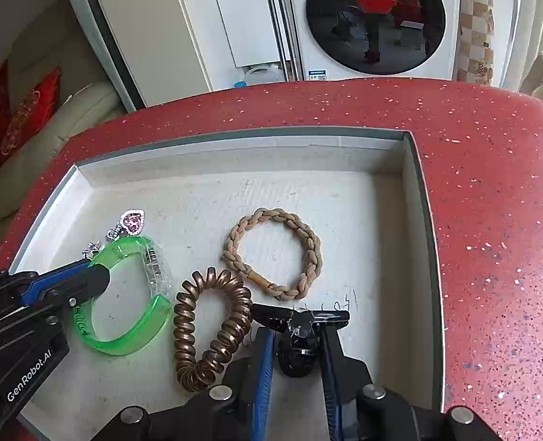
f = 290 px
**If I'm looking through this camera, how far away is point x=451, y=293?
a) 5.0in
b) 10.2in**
a

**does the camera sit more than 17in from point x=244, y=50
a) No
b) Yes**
b

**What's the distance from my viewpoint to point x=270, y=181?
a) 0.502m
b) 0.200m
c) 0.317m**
b

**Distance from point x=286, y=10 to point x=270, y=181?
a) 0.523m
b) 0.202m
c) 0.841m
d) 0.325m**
c

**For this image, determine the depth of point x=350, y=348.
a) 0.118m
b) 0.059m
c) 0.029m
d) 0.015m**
a

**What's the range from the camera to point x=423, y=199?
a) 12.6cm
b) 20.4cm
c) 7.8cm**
a

